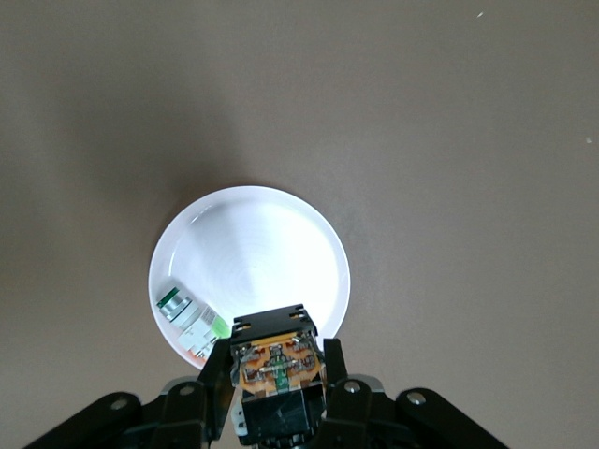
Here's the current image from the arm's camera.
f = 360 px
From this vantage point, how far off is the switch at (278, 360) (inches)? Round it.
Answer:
I'd estimate 6in.
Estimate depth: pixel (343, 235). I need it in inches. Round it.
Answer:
It's about 14in away.
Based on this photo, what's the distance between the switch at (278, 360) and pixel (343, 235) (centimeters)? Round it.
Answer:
It comes to 22cm.
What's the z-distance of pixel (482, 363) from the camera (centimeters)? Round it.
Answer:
Somewhere near 38cm.
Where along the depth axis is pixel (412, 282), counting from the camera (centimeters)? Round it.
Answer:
It's about 37cm away.
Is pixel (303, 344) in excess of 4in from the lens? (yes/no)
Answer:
Yes
